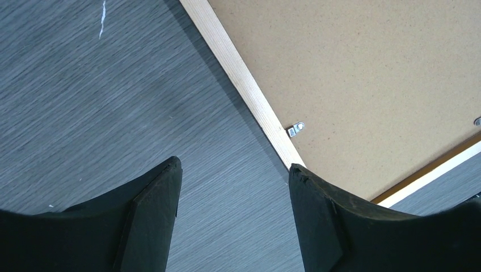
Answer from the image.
What distance separates the small metal clip located at (294, 130) from the camera?
Answer: 21.3 centimeters
Which direction, left or right, aligns the end effector with the small metal clip located at (294, 130)?
Answer: right
